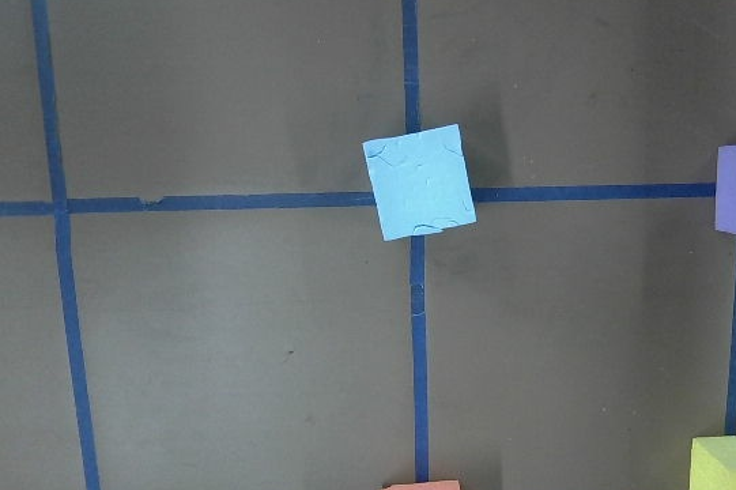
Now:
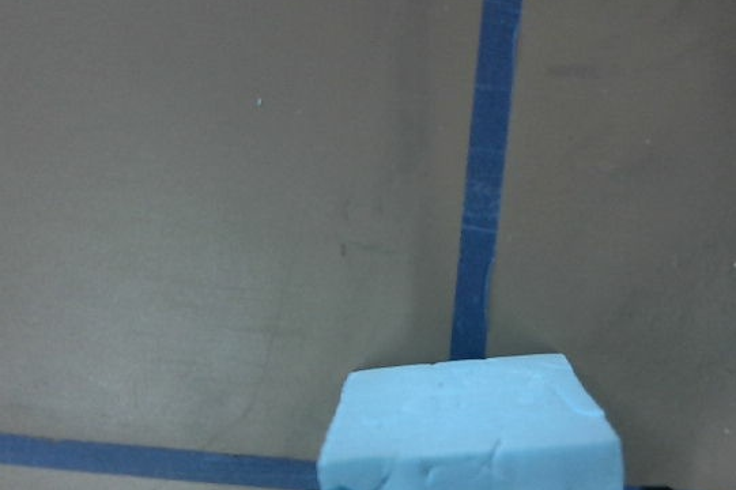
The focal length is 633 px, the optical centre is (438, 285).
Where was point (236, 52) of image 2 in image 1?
[308, 22]
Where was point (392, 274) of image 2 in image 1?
[379, 105]
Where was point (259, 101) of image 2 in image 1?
[319, 40]
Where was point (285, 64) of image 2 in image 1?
[327, 25]
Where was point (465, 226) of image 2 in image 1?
[406, 82]
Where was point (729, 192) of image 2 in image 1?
[508, 56]
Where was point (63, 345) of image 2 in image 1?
[246, 152]
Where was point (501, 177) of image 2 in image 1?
[417, 60]
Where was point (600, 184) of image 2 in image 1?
[457, 59]
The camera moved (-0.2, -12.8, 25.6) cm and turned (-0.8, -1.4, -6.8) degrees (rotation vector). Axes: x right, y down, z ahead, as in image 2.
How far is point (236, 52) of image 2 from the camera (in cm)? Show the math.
In image 1: (308, 22)
Lens distortion: small
With the camera's turn undone = (308, 22) rotated by (0.8, 1.4, 6.8) degrees = (356, 0)
Shift in x = 356 - 236 = 120 px
Pixels from centre = 356 - 438 = -82 px
Depth = (focal length × move right - pixels from centre × move ahead) / shift = (633 × (-0.2) - (-82) × 25.6) / 120 = (-126.6 - (-2099.2)) / 120 = 1972.6 / 120 = 16.4 cm
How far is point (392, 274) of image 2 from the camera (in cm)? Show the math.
In image 1: (379, 105)
Lens distortion: small
With the camera's turn undone = (379, 105) rotated by (0.8, 1.4, 6.8) degrees = (417, 91)
Shift in y = 91 - 274 = -183 px
Pixels from centre = 91 - 285 = -194 px
Depth = (focal length × move down - pixels from centre × move ahead) / shift = (633 × (-12.8) - (-194) × 25.6) / (-183) = (-8102.4 - (-4966.4)) / (-183) = -3136 / (-183) = 17.1 cm
